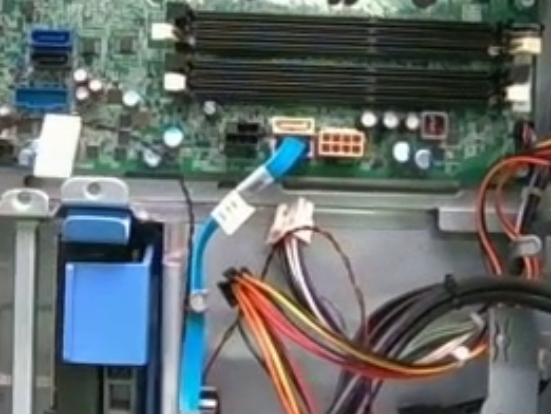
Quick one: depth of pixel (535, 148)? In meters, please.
0.344
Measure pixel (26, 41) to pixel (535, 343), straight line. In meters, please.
0.243
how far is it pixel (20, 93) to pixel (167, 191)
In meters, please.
0.075
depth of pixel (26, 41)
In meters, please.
0.354
